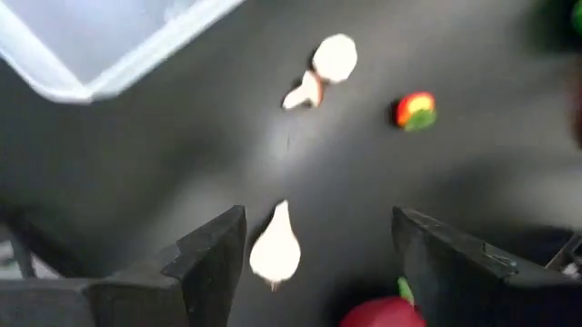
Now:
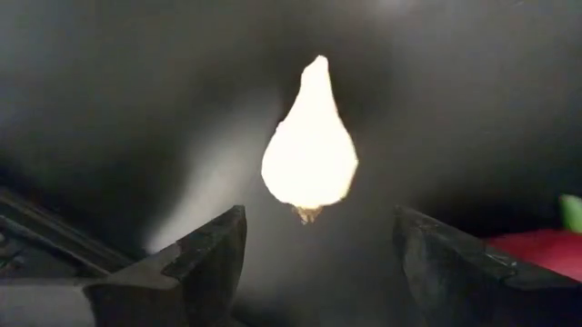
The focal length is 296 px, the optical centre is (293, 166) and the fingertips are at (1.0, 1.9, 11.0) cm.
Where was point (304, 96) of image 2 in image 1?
[275, 219]
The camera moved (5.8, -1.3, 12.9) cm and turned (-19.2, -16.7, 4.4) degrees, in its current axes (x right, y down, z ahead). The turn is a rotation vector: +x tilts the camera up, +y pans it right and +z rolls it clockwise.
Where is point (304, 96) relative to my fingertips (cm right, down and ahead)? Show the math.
In image 1: (275, 219)
Lens distortion: small
Corrected for the turn = (275, 219) rotated by (19.2, 16.7, -4.4) degrees = (364, 116)
Shift in x = 364 - 304 = 60 px
Pixels from centre = 364 - 293 = 71 px
Depth = (focal length * move right - pixels from centre * move ahead) / shift = (296 * 5.8 - 71 * 12.9) / 60 = (1716.8 - 915.9) / 60 = 800.9 / 60 = 13.3 cm
Right of the camera = (x - centre x) * depth / focal length = (304 - 293) * 13.3 / 296 = 0.5 cm
Down from the camera = (y - centre y) * depth / focal length = (96 - 166) * 13.3 / 296 = -3.1 cm
Offset = (right, down, depth) - fingertips = (0.5, -3.1, 13.3) - (1.0, 1.9, 11.0) = (-0.5, -5.0, 2.3) cm
Between the fingers? no
